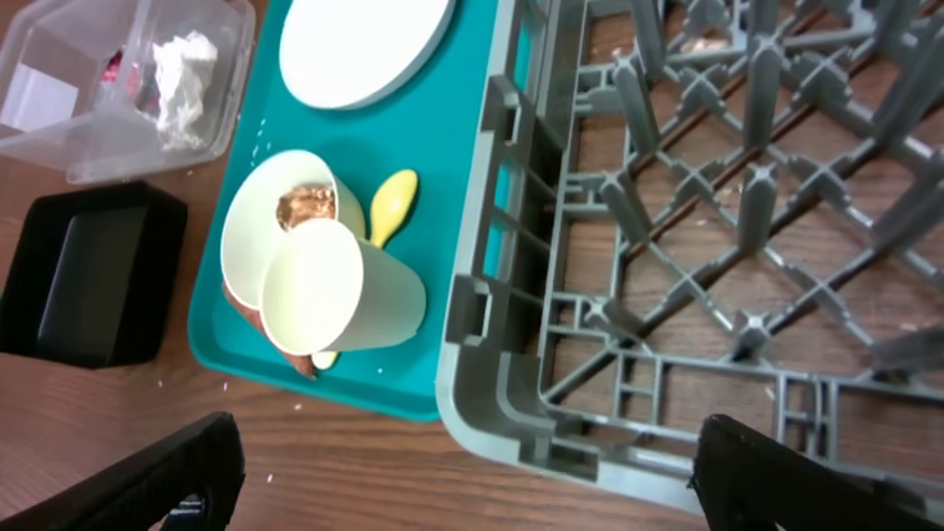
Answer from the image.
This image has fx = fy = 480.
Query: You're looking through the wrist camera. How would you move to aim straight at the grey dish rack @ column 546, row 443? No need to be exact. Answer in a sentence.
Result: Relative to where the gripper currently aims, the grey dish rack @ column 546, row 443 lies 3 centimeters right and 7 centimeters down.
Query: How far to the side of the end effector does the yellow spoon @ column 394, row 196 lie? No need to be exact. Answer in a sentence.
Result: The side offset from the fingertips to the yellow spoon @ column 394, row 196 works out to 5 centimeters left.
Query: Q: how far are the fingertips from the cup @ column 342, row 297? No need to be exact. Answer in a sentence.
Result: The gap from the gripper tips to the cup @ column 342, row 297 is around 18 centimeters.
Query: Looking down the gripper's axis, how far ahead of the tips is the grey dish rack @ column 546, row 443? No need to be exact. Answer in a sentence.
Result: Only counting the approach direction, the grey dish rack @ column 546, row 443 is forward of the fingertip plane by 7 centimeters.
Query: How far do I need to slide sideways to line up with the brown food scrap @ column 306, row 204? No need to be exact. Answer in a sentence.
Result: To line the gripper up with the brown food scrap @ column 306, row 204, it needs to move 13 centimeters left.
